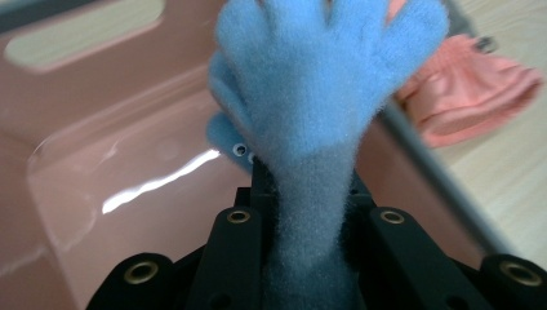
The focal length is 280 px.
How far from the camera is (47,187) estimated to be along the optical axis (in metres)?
0.183

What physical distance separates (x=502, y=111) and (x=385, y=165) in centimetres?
14.0

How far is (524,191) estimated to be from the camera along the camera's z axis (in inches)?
8.51

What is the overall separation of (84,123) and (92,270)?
0.099 m

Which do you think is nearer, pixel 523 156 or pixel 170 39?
pixel 170 39

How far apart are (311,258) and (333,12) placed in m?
0.079

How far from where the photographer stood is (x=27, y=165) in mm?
182

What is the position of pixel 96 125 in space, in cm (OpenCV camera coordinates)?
(-12.5, -2.0, 19.8)

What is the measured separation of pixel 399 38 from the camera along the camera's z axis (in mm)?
93

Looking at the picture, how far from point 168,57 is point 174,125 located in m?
0.048

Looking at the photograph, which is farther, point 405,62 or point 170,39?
point 170,39

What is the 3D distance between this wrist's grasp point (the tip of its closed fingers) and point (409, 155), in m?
0.058

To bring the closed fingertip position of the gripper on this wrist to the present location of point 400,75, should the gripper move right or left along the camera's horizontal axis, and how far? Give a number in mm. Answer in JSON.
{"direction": "right", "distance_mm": 33}

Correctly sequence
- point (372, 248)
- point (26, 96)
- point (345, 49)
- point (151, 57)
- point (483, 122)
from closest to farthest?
point (372, 248)
point (345, 49)
point (26, 96)
point (151, 57)
point (483, 122)

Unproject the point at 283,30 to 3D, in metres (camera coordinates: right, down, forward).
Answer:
(0.004, -0.041, 0.092)

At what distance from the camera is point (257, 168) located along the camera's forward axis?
3.72 inches

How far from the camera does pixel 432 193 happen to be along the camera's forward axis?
0.129m

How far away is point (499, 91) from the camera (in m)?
0.188

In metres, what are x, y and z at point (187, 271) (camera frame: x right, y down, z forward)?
(-0.020, 0.028, 0.066)

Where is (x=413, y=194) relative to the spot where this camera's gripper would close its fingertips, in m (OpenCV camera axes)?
(0.058, 0.013, 0.022)

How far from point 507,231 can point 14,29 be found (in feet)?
1.069

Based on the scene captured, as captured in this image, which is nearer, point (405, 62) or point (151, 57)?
point (405, 62)

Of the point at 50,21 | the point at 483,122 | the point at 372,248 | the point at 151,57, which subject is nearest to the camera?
the point at 372,248

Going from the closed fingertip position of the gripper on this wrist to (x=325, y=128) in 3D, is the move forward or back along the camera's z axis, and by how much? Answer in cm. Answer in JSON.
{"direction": "back", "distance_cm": 3.1}

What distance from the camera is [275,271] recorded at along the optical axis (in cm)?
7.7

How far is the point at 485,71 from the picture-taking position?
0.194 m

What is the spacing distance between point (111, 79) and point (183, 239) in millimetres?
115
